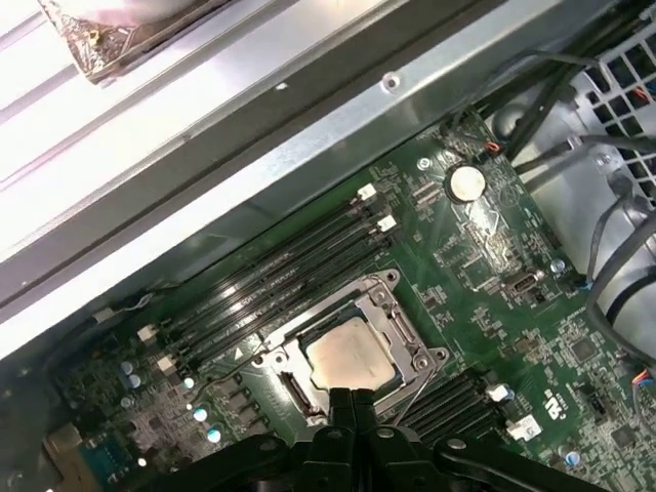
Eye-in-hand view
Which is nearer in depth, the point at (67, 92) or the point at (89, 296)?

point at (89, 296)

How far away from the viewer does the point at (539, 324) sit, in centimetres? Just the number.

24.3

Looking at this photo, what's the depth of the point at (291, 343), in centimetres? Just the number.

23.6

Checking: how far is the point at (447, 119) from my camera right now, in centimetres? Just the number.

23.6

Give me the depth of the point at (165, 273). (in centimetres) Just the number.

21.0

